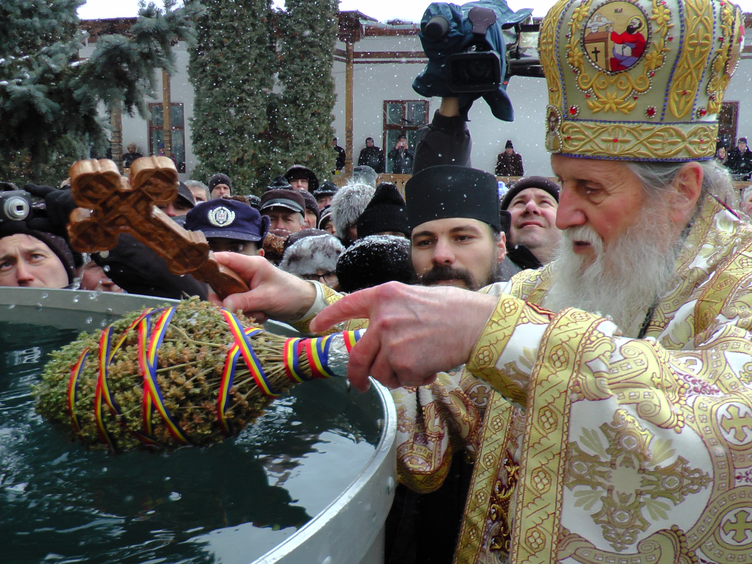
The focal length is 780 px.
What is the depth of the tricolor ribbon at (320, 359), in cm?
83.5
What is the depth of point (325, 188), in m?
6.225
